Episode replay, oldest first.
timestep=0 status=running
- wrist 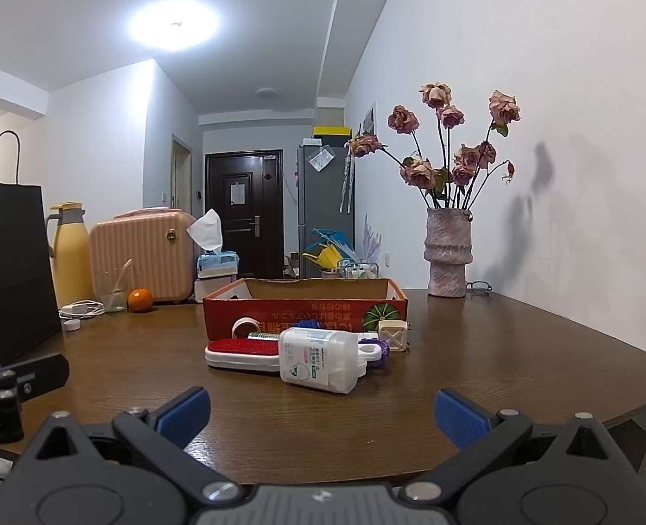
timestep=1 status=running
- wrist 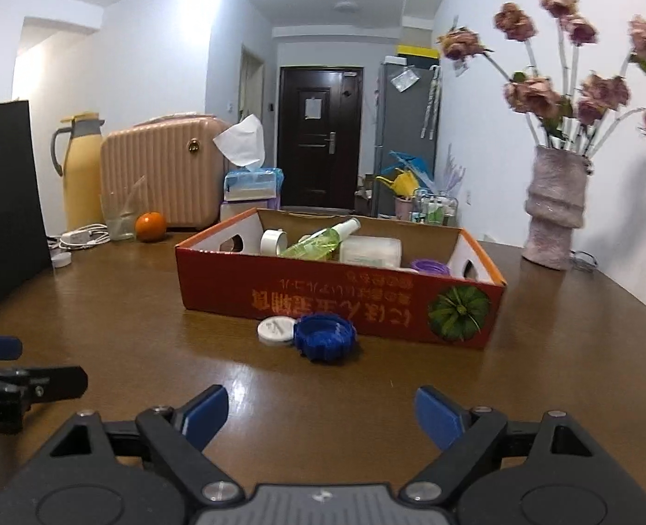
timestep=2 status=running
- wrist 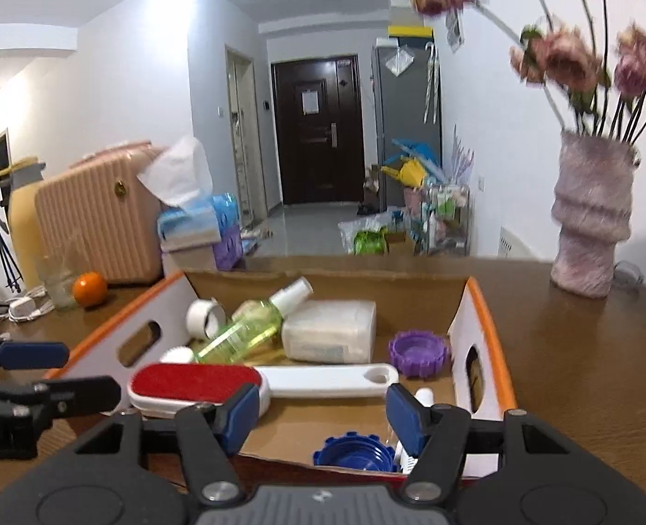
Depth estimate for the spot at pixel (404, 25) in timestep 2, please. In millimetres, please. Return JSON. {"answer_mm": 2965}
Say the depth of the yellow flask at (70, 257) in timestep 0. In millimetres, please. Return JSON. {"answer_mm": 781}
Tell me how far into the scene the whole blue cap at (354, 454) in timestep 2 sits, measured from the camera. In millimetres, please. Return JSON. {"answer_mm": 194}
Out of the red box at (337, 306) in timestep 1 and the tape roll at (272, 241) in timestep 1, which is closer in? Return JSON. {"answer": "red box"}
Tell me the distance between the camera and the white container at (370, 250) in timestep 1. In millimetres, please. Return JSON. {"answer_mm": 464}
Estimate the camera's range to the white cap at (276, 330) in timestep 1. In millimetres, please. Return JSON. {"answer_mm": 308}
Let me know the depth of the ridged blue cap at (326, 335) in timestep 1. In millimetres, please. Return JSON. {"answer_mm": 281}
